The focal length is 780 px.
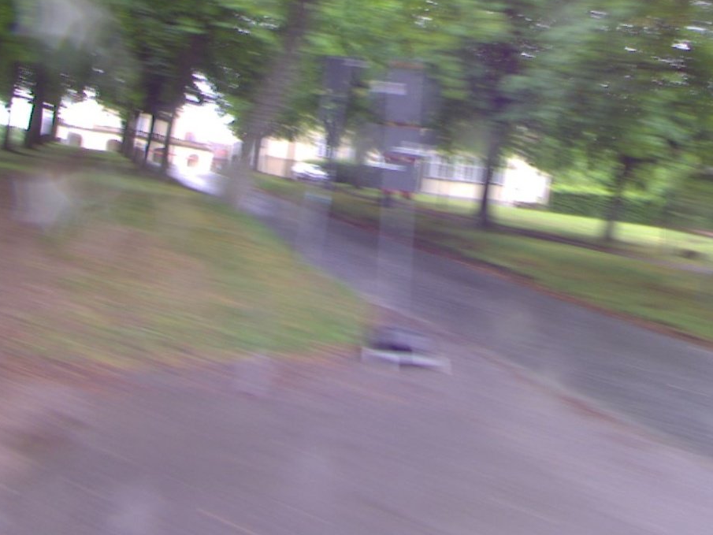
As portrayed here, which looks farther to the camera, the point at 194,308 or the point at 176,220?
the point at 176,220

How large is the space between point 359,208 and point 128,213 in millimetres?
22763

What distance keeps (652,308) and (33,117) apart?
106 ft

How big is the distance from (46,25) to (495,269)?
1135 cm

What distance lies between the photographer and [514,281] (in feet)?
58.3

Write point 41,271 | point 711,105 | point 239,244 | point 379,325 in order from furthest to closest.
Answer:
1. point 711,105
2. point 239,244
3. point 379,325
4. point 41,271

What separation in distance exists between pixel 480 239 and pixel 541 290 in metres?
4.88

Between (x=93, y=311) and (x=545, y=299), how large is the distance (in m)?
9.83

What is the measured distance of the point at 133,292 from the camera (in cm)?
765

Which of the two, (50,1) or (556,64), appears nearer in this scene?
(50,1)

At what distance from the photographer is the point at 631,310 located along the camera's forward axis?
14.4 metres

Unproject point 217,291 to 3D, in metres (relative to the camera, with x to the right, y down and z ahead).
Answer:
(-1.44, 0.23, 8.24)

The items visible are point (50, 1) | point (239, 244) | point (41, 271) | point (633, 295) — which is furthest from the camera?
point (633, 295)

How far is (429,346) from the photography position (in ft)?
25.9

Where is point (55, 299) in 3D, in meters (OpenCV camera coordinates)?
(-2.71, 0.26, 7.23)

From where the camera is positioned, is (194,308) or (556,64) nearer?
(194,308)

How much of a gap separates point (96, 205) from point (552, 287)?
10593mm

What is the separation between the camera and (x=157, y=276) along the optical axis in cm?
805

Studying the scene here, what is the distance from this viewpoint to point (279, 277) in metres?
9.35

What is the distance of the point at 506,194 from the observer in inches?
2216

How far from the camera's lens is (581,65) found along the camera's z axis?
17.6m

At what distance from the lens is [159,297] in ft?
25.5

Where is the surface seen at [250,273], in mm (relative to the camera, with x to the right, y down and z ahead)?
(-1202, 53, 8964)
